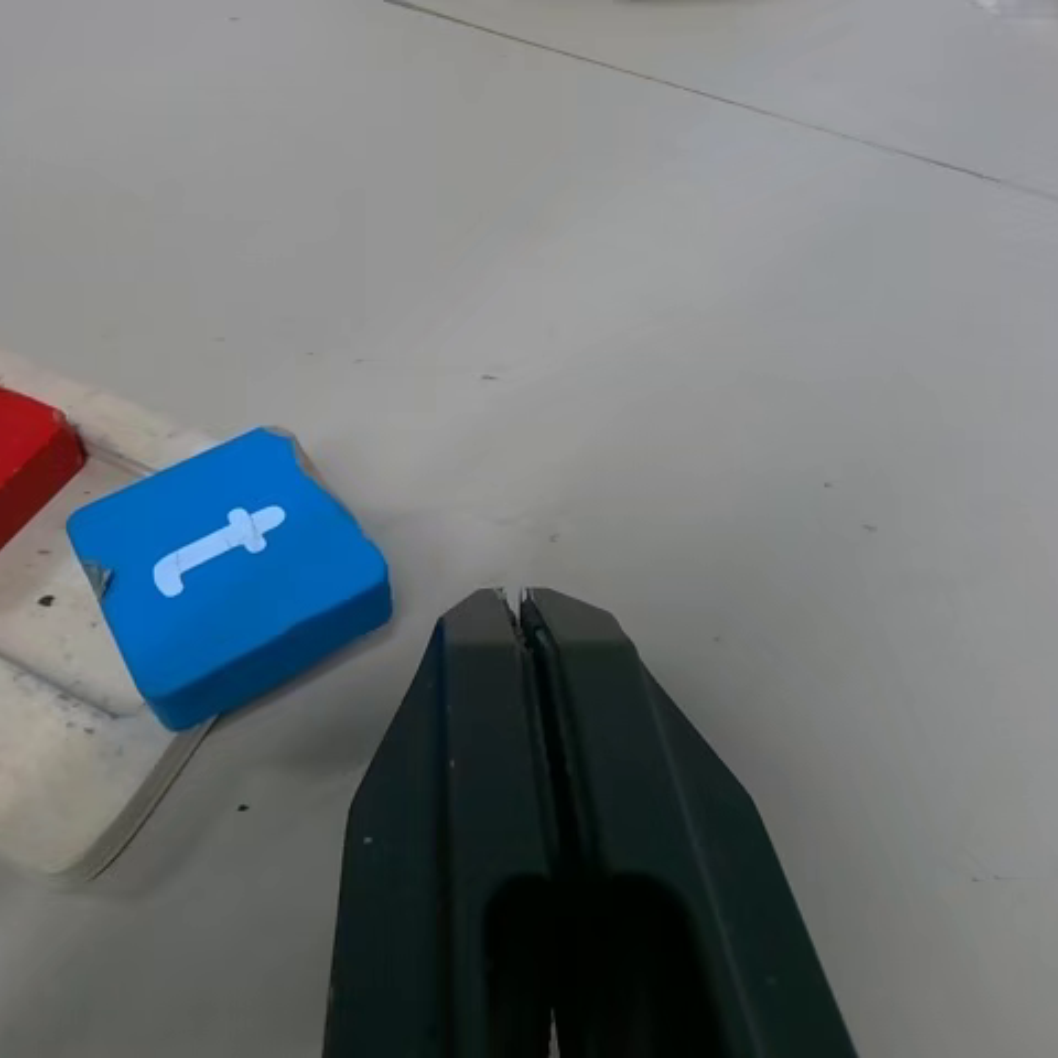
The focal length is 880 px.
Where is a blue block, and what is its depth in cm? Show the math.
Position in the image: (239, 574)
Opposite edges: (110, 629), (352, 517)
Size in pixels = √((352 - 110)² + (629 - 517)²) = 267 px
Actual size ≈ 3.1 cm
Distance = focal length × actual size / size in pixels = 880 × 3.1 / 267 = 10.2 cm
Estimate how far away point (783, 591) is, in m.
0.119
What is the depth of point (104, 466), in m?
0.126
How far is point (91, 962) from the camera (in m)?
0.092
